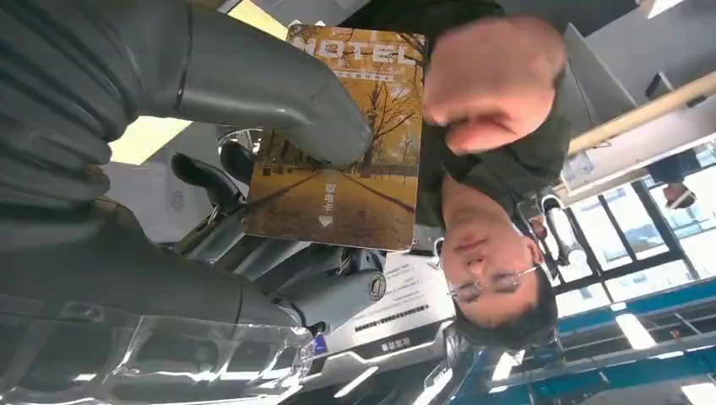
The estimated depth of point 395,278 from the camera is 7.8m.
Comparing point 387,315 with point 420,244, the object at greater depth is point 387,315.
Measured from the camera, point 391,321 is 7.6m away.
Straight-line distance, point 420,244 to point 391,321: 4.4m.
